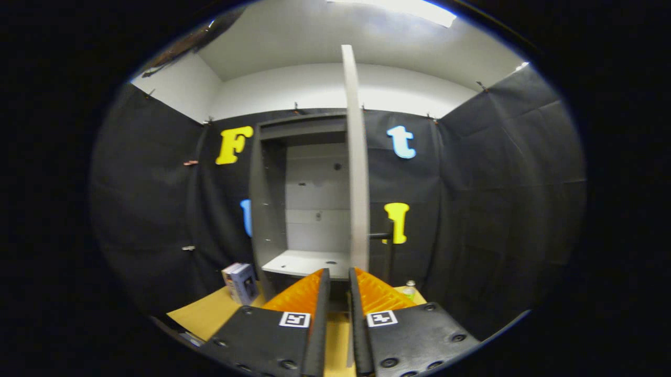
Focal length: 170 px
Distance from camera: which is greater, point (334, 169) or point (242, 133)?
A: point (242, 133)
B: point (334, 169)

A: point (242, 133)

Quick check: how far is the open shoe cabinet located at (304, 199) from point (269, 283)?
A: 136.0 cm
B: 80.2 cm
C: 47.3 cm
D: 230.5 cm

C: 47.3 cm

If you stretched a string from point (380, 174) straight to point (242, 133), how long would it be?
A: 57.4 cm
B: 101.7 cm

B: 101.7 cm

hey which is further back, the open shoe cabinet located at (304, 199) or point (305, 96)
A: the open shoe cabinet located at (304, 199)
B: point (305, 96)

B: point (305, 96)

